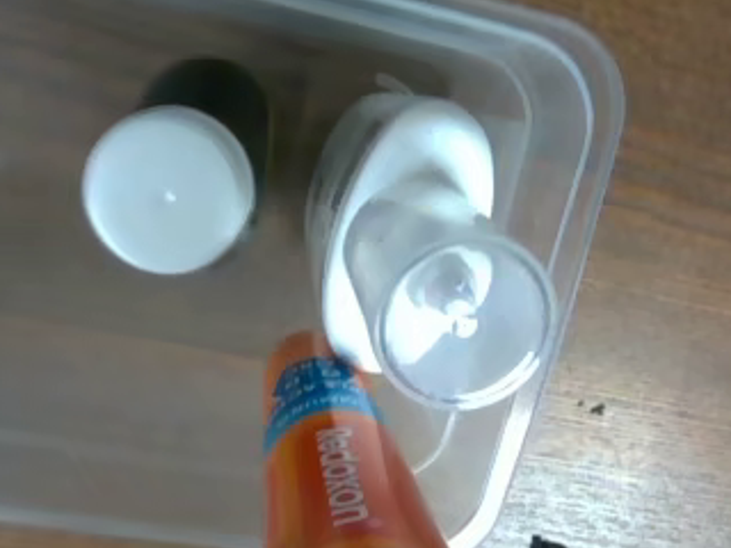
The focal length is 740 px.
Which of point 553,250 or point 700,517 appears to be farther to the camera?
point 700,517

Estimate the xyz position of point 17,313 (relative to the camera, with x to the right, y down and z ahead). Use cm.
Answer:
(-12.1, 1.4, 25.5)

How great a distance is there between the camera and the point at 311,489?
0.103 meters

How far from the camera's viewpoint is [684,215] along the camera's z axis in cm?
27.2

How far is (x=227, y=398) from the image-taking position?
272mm

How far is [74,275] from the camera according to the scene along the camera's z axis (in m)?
0.254

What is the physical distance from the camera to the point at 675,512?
30.7 cm

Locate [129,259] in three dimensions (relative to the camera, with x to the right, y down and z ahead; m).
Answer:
(-0.044, -0.003, 0.138)

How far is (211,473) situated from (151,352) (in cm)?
5.4

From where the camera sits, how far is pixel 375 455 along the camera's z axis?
11.4 centimetres

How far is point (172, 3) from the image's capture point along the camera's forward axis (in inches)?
9.27

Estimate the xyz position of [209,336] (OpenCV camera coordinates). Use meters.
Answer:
(-0.056, 0.023, 0.265)

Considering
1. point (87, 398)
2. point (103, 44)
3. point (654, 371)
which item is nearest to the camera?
point (103, 44)

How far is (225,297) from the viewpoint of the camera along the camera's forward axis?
262mm

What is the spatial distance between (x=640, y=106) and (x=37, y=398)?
23.7 cm

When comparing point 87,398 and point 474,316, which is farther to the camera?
point 87,398

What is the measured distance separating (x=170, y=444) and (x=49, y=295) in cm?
7.0

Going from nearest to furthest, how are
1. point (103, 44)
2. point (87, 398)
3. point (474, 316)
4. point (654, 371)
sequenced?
point (474, 316) < point (103, 44) < point (87, 398) < point (654, 371)

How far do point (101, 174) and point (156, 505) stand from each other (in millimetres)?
185

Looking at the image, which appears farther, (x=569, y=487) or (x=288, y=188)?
(x=569, y=487)

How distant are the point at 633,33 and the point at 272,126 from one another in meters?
0.124

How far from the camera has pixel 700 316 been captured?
0.930 feet
